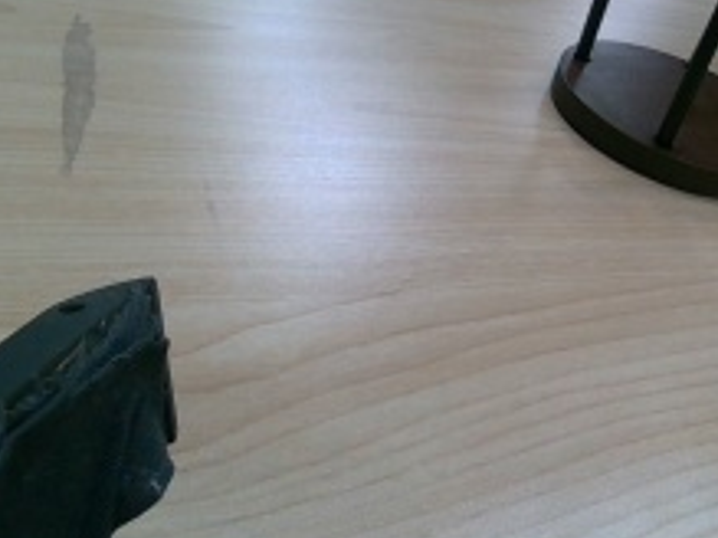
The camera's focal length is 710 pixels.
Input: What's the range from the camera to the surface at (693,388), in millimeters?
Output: It's roughly 180 mm from the lens.
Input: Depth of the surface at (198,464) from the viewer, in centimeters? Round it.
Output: Estimated at 14 cm.
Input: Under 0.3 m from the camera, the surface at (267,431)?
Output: Yes.
